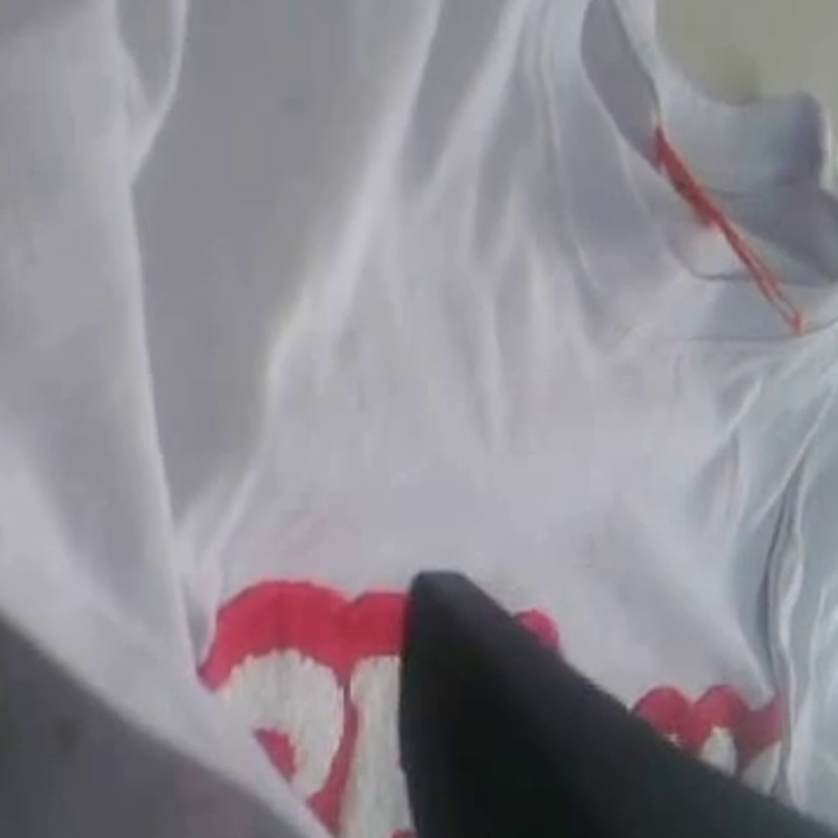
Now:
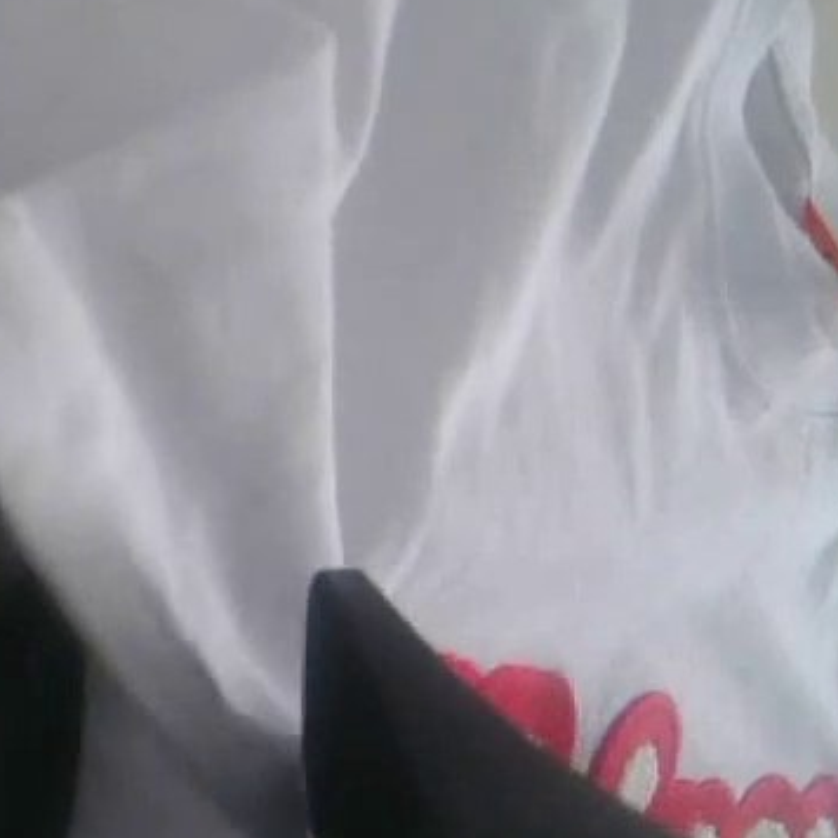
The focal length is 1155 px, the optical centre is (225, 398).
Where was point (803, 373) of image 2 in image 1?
[661, 299]
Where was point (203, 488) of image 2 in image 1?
[15, 429]
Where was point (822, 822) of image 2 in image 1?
[717, 731]
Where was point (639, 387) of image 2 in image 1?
[487, 319]
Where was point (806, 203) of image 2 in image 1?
[656, 136]
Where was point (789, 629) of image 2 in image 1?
[670, 548]
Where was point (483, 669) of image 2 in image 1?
[347, 598]
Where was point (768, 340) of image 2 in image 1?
[621, 268]
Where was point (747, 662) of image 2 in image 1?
[627, 581]
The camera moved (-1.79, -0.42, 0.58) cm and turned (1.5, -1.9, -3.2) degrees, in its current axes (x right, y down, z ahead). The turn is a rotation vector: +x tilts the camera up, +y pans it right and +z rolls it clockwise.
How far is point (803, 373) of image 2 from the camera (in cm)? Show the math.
Match in image 1: (661, 299)
Lens distortion: small
Corrected for the turn = (661, 299) rotated by (-1.5, 1.9, 3.2) degrees = (709, 354)
Shift in x = 709 − 803 = -94 px
Pixels from centre = 709 − 225 = 484 px
Depth = (focal length × move right − pixels from centre × move ahead) / shift = (1155 × (-1.79) − 484 × 0.58) / (-94) = (-2067.45 − 280.72) / (-94) = -2348.17 / (-94) = 25.0 cm
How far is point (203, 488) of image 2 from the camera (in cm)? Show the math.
Match in image 1: (15, 429)
Lens distortion: small
Corrected for the turn = (15, 429) rotated by (-1.5, 1.9, 3.2) degrees = (52, 448)
Shift in x = 52 − 203 = -151 px
Pixels from centre = 52 − 225 = -173 px
Depth = (focal length × move right − pixels from centre × move ahead) / shift = (1155 × (-1.79) − (-173) × 0.58) / (-151) = (-2067.45 − (-100.34)) / (-151) = -1967.11 / (-151) = 13.0 cm
